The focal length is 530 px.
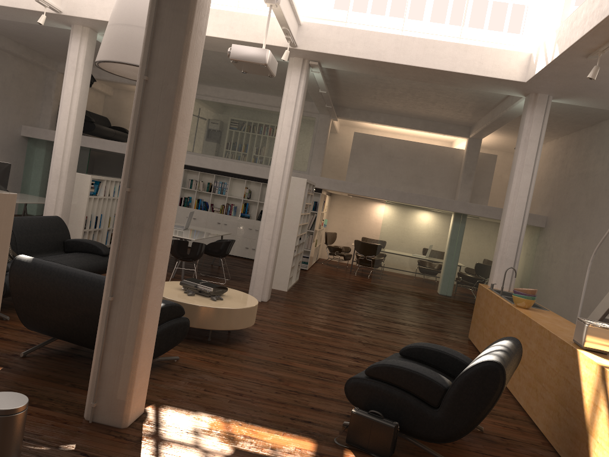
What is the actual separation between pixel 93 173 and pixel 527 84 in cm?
1802

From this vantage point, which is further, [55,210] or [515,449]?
[55,210]

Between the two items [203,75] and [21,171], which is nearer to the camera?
[203,75]

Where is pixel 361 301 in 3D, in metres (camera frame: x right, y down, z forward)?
(1.41, 1.80, 12.92)

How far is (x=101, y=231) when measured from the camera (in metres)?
13.1

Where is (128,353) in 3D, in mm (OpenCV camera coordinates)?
(-1524, 1077, 4559)

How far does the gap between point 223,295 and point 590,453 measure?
5.14 meters

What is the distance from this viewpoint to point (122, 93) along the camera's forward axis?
21.9m

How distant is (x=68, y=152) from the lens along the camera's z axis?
1131cm

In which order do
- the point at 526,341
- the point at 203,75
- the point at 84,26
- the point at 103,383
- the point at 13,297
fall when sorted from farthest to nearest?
the point at 203,75 → the point at 84,26 → the point at 526,341 → the point at 13,297 → the point at 103,383

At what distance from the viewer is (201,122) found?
1762 centimetres

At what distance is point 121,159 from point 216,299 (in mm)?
16166

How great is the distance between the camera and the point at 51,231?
9276mm

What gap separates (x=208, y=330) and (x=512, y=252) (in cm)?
600

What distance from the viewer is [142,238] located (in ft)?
14.8

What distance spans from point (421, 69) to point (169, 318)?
21.8ft

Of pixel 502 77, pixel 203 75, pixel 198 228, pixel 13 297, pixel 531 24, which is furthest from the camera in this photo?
pixel 203 75

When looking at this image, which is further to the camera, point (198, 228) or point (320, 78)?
point (198, 228)

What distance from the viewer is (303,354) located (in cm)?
771

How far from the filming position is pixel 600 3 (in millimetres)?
6490

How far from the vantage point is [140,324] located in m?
4.55

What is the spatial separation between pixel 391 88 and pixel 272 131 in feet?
17.3

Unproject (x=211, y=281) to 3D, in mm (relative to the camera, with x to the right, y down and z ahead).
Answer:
(-2142, 1211, 12136)
